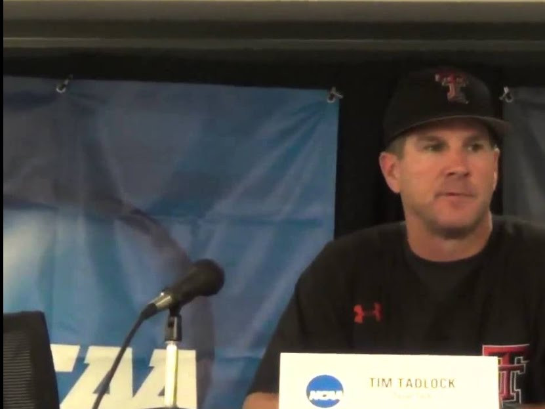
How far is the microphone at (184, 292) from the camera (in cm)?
697.2
